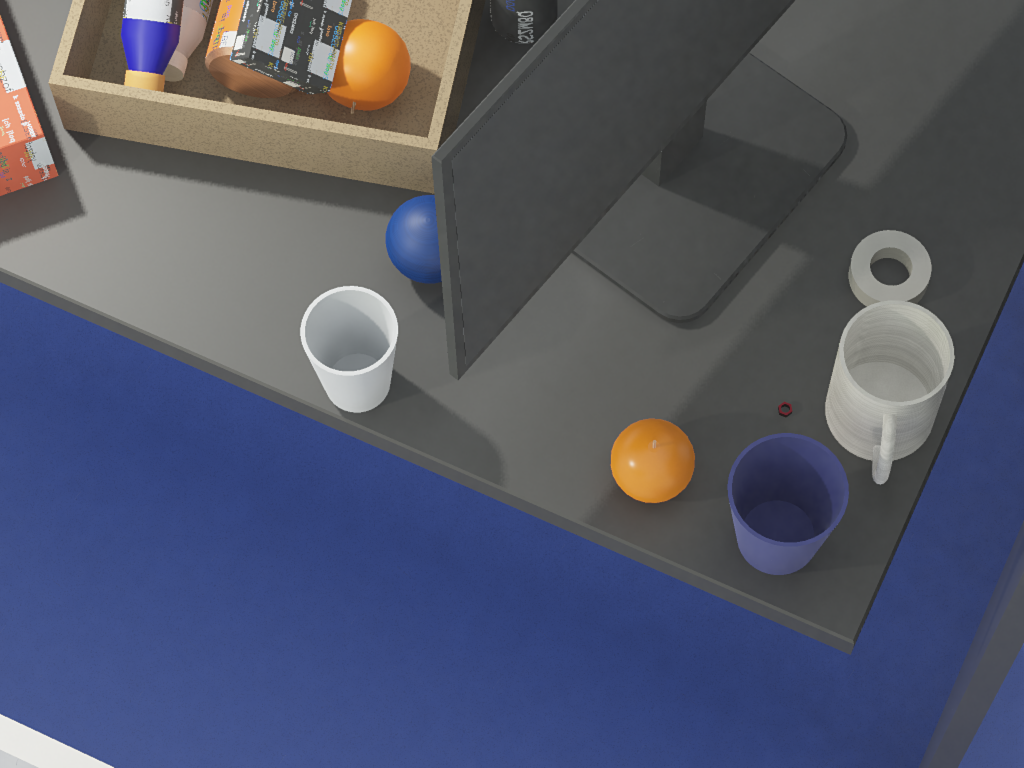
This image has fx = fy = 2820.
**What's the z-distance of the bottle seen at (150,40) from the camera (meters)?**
2.14

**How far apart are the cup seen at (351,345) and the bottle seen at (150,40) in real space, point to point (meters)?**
0.28

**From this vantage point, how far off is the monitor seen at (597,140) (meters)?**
1.92

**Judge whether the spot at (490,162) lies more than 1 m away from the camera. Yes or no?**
Yes.

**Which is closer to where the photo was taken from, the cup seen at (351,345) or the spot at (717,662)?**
cup seen at (351,345)

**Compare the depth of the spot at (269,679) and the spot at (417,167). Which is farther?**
spot at (269,679)

